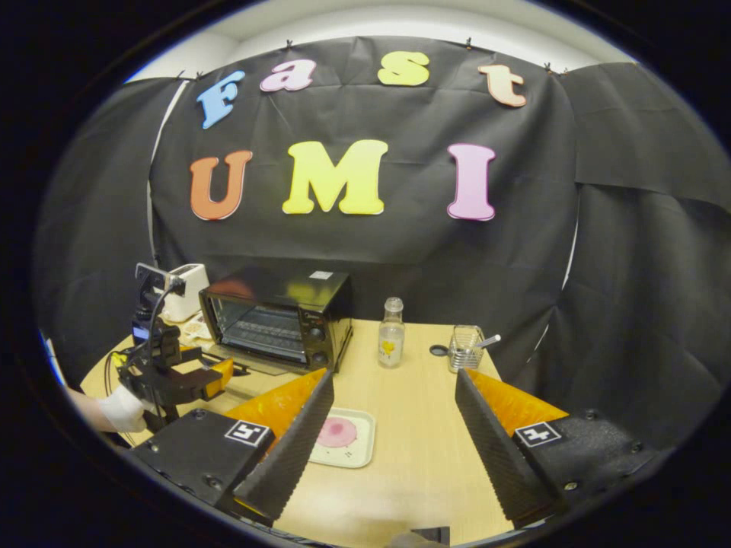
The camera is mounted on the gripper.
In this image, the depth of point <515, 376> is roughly 87.8 centimeters.
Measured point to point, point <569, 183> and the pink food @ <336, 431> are 112.8 centimeters apart.
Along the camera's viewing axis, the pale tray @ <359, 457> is 28.9 centimeters out.
